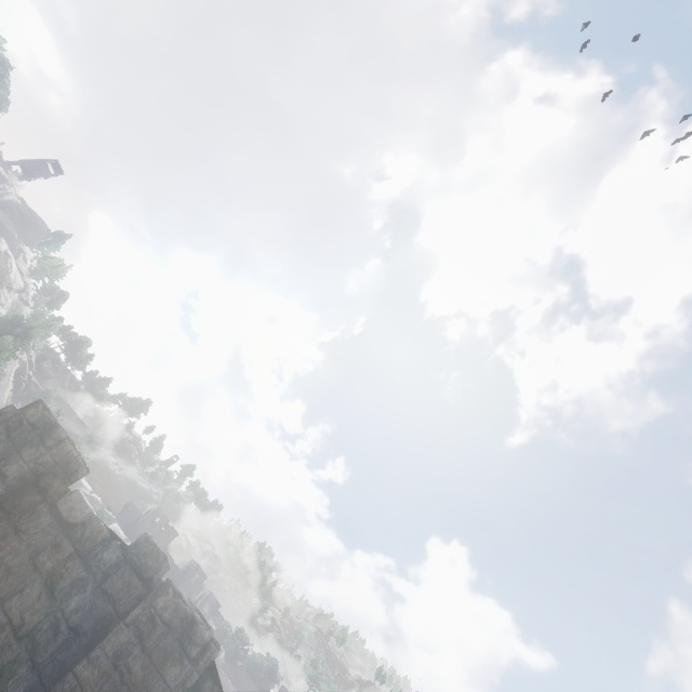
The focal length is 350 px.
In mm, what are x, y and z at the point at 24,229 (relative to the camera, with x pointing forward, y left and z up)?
(64875, 60313, 21794)

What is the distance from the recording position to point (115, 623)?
16.9ft

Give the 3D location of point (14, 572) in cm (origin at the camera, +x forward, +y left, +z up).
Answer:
(523, 501, -342)

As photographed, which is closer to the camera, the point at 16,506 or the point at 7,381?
the point at 16,506

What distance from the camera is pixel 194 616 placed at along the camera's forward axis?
5.13 m

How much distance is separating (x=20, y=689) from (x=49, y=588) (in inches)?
43.3

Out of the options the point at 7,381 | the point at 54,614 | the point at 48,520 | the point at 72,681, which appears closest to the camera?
the point at 72,681

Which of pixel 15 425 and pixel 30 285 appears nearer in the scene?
pixel 15 425

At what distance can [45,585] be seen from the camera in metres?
5.23

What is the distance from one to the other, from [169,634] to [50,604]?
73.4 inches

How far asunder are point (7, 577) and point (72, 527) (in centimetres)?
91

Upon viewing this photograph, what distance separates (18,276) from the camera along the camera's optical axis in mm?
53375

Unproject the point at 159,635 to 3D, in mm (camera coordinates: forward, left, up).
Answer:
(4902, 2643, -4098)

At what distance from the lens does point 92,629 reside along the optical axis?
5.04 meters

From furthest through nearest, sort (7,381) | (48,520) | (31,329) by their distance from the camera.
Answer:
1. (7,381)
2. (31,329)
3. (48,520)

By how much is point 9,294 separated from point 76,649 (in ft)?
223

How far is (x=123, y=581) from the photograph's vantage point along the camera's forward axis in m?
5.49

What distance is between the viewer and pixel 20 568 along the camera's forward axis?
5281 mm

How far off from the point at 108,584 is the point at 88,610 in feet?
1.17

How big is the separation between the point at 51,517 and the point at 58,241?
298ft

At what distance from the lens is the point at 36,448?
6078mm

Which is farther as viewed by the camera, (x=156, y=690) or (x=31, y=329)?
(x=31, y=329)

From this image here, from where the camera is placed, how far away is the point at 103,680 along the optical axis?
14.7 feet
